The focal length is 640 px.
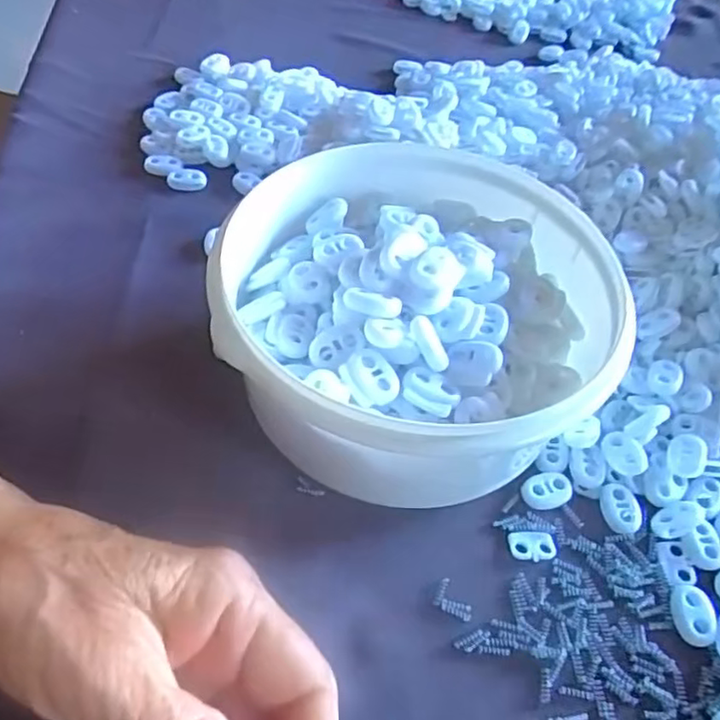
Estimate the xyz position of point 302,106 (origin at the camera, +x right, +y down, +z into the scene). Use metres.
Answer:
(-0.038, -0.166, 0.419)

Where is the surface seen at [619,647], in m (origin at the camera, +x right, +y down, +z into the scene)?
(0.097, 0.107, 0.240)

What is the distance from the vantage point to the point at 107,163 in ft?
1.296

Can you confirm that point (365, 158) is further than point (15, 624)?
Yes

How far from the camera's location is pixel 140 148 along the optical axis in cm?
40.2

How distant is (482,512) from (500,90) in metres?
0.303

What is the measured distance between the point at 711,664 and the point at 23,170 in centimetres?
42.0

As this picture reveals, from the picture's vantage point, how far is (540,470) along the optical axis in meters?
0.280

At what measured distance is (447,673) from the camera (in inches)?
9.07

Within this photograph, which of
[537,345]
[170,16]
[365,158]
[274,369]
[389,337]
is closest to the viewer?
[274,369]

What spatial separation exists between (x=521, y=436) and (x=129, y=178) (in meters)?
0.294

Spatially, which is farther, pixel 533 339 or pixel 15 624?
pixel 533 339

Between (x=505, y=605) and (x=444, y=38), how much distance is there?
0.455 meters

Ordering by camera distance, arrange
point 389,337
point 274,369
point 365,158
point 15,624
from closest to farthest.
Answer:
point 15,624 → point 274,369 → point 389,337 → point 365,158

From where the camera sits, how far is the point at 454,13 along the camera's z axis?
1.813 feet

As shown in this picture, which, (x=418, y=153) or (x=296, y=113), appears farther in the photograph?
(x=296, y=113)

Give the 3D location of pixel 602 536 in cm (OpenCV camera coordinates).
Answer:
(10.1, 7.3, 26.7)

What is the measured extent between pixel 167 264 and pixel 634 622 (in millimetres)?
278

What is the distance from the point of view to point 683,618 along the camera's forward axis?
24.5 cm

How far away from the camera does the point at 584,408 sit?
8.61 inches

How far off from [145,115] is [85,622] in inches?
13.75

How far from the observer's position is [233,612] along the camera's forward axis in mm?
180

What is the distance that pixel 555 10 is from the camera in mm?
548
